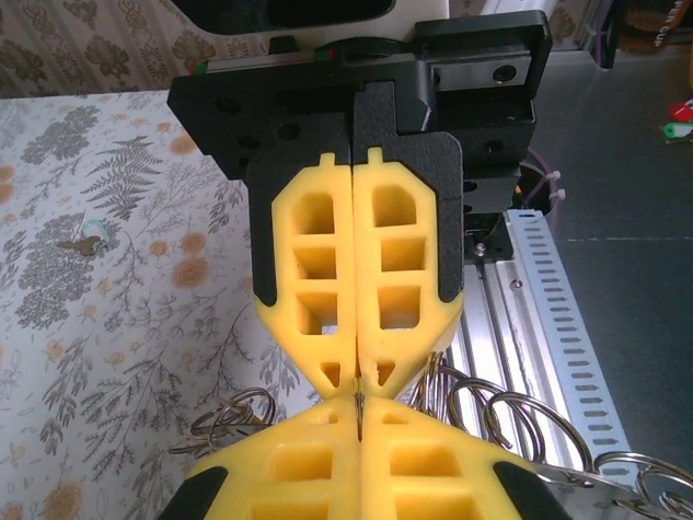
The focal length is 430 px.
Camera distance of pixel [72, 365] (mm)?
Around 399 millimetres.
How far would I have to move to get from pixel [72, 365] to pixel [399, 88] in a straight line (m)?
Around 0.424 metres.
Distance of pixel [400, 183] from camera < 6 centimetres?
No.
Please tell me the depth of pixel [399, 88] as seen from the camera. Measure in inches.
Around 4.1 inches.
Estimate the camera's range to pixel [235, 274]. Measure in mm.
Around 450 millimetres.
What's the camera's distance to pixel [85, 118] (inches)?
Around 24.7 inches.
